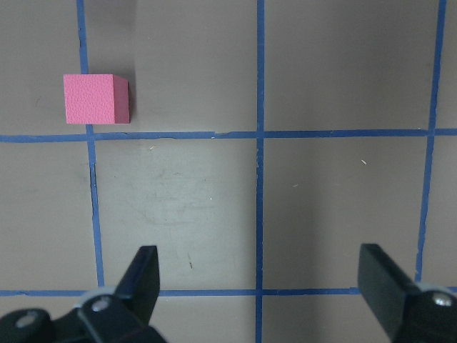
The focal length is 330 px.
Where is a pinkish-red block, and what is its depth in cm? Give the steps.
Pixel: (96, 96)
Edges: (65, 99), (128, 99)
Span in pixels = 128 - 65 = 63 px
Physical span ≈ 7.6 cm
Depth = focal length × physical span / span in pixels = 330 × 7.6 / 63 = 39.8 cm
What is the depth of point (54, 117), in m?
0.47
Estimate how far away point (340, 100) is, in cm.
46.2
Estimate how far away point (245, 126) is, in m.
0.47
